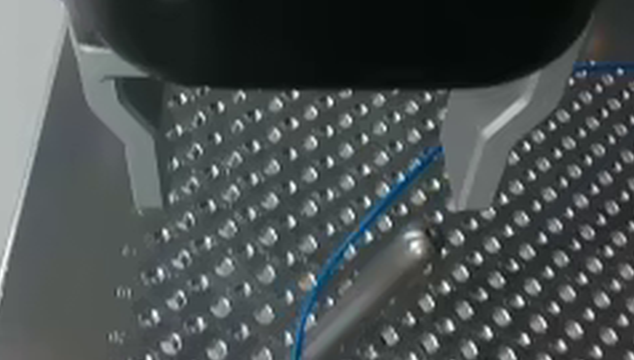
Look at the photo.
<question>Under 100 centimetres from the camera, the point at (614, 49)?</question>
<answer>yep</answer>
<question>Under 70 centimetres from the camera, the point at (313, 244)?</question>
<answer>yep</answer>
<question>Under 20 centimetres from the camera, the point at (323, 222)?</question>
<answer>nope</answer>
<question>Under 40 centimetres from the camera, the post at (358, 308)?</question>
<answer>yep</answer>
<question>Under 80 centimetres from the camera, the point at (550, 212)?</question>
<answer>yep</answer>
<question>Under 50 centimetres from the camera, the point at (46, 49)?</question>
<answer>yep</answer>
